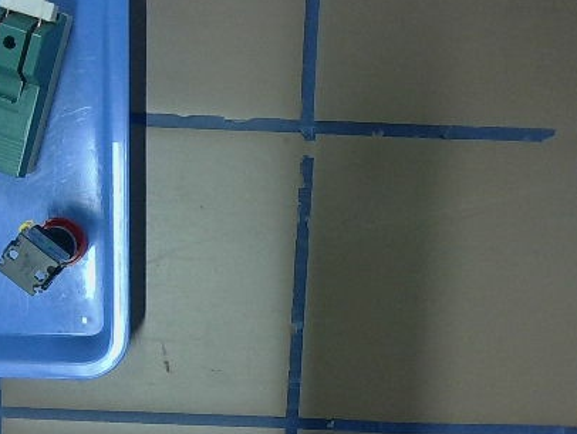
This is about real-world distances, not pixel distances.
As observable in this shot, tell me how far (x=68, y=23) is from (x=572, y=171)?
39.0cm

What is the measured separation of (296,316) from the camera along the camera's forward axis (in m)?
0.518

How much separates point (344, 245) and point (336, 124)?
3.66 inches

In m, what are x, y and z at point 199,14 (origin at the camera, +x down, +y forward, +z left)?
(-0.147, 0.477, 0.065)

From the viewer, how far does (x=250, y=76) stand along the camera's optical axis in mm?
486

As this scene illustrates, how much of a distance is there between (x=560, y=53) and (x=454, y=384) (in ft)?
0.878

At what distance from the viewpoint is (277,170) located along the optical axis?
498 mm

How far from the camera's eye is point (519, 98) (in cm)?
49.8

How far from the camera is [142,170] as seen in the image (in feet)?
1.617

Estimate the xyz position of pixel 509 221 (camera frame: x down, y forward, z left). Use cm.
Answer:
(0.3, 51.3, -17.0)

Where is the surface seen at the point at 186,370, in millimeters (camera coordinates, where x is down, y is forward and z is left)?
(122, 521, 81)

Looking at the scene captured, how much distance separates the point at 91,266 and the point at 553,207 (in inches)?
14.11

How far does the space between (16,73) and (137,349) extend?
0.226 metres

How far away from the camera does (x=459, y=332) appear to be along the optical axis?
52.6 cm

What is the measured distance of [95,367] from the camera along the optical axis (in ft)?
1.602

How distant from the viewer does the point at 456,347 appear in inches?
20.78

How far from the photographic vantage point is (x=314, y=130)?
494mm

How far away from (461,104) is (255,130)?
0.155 m
